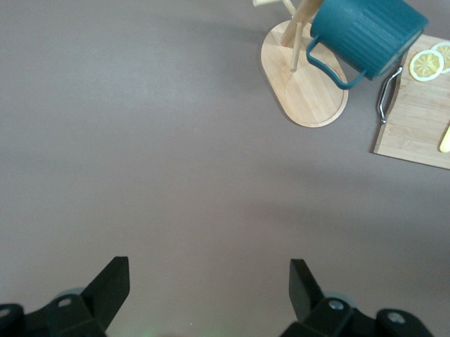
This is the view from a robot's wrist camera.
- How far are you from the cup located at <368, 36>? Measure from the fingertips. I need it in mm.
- Estimated at 293 mm.
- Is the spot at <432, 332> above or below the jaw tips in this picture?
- The spot at <432, 332> appears below the jaw tips in the picture.
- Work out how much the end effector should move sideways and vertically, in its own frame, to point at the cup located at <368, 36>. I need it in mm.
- Shift 162 mm right and 196 mm up.
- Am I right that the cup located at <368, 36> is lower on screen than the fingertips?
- No.
